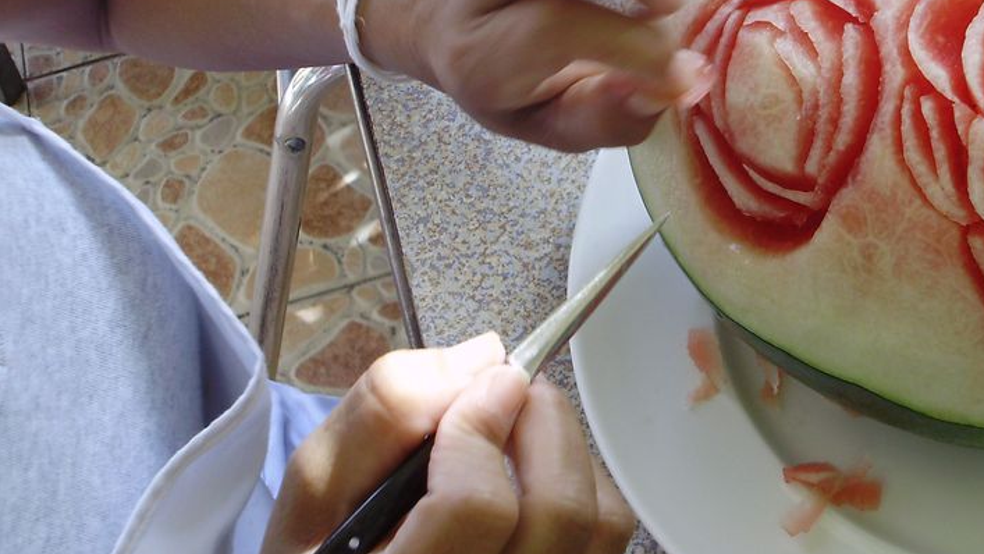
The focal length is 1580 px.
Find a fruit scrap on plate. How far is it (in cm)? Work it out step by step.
Location: (828, 492)
Endpoints: (785, 512), (878, 479)
Size in the image = √((878 − 785)² + (512 − 479)²) = 99 px
Physical size ≈ 3.8 cm
Distance from the camera = focal length × physical size ÷ size in the image = 1580 × 3.8 ÷ 99 = 60.6 cm
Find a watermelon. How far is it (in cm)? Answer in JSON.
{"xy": [961, 164], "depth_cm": 55.1}
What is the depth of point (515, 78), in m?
0.581
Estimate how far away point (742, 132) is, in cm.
58.5
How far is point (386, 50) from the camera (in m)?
0.677
